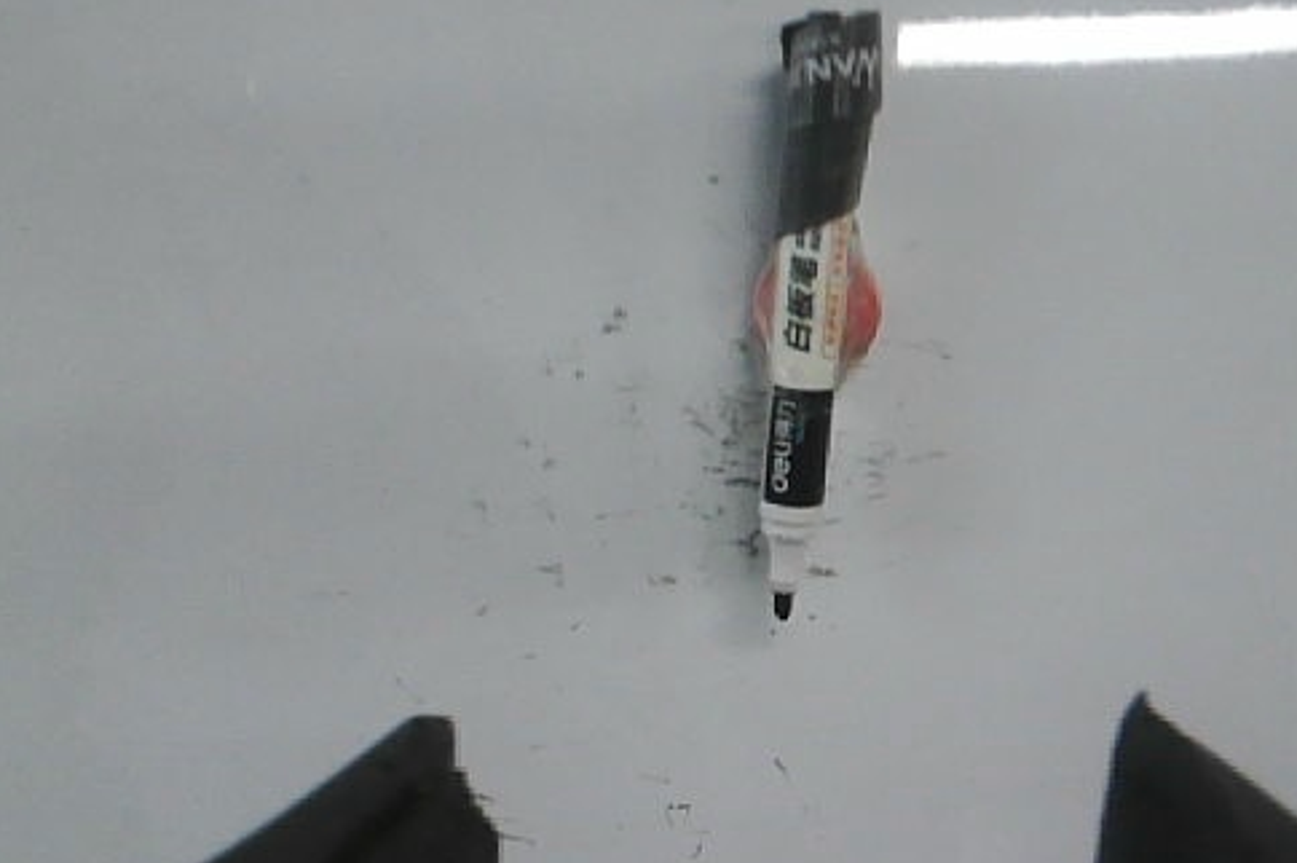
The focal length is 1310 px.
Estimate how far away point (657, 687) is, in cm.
34.4
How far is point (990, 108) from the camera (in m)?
0.30
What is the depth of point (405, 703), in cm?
34.5
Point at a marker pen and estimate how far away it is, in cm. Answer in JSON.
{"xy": [832, 49], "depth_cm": 26.0}
